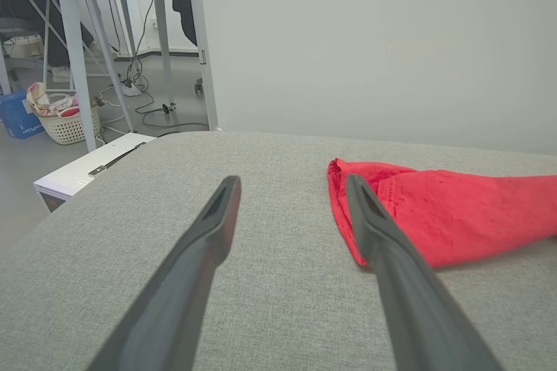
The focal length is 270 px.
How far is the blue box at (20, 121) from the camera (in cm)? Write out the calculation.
Physical size ≈ 20.7 cm
Edges: (7, 94), (28, 136)
Size in pixels = √((28 − 7)² + (136 − 94)²) = 47 px
Depth = focal length × physical size / size in pixels = 270 × 20.7 / 47 = 118.9 cm
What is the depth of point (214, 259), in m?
0.077
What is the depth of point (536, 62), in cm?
53.1
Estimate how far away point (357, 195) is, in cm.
9.3
